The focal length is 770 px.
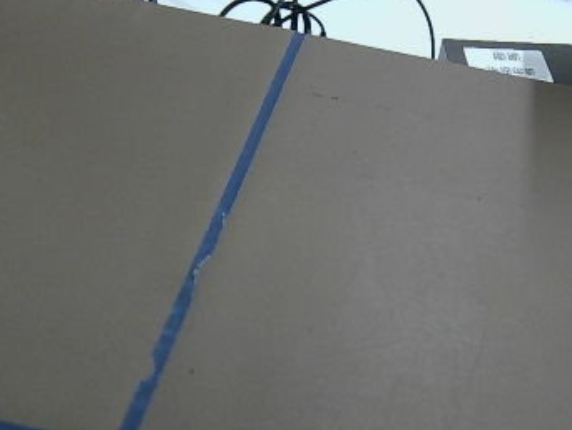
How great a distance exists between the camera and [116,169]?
0.56 meters

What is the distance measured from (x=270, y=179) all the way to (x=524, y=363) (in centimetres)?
22.0

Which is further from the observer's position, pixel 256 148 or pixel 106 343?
pixel 256 148

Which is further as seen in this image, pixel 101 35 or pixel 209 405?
pixel 101 35

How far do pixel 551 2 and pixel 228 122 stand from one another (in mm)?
525

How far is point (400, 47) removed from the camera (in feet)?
2.77

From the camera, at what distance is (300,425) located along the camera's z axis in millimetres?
434

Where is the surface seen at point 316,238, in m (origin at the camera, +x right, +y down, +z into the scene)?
(0.021, 0.016, 0.526)

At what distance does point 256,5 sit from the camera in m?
0.88

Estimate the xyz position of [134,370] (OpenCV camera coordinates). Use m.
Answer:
(-0.086, 0.089, 0.455)

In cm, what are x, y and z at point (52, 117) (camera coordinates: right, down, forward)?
(-16.9, -7.1, 59.4)

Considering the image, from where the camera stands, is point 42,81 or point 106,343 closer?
point 106,343

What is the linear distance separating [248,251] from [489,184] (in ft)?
0.62

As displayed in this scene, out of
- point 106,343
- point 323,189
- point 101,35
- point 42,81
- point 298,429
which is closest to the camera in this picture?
point 298,429

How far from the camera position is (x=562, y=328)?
18.99 inches

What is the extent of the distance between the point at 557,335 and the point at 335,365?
0.15 metres

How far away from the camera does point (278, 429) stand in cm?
43.2

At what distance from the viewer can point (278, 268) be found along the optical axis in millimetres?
508

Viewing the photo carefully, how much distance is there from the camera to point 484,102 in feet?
2.07

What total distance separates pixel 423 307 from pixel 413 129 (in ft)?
0.56

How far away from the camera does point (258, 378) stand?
0.45 metres

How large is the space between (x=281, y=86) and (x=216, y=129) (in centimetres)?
7.3

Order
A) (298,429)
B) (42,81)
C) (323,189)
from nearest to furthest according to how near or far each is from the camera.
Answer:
(298,429)
(323,189)
(42,81)
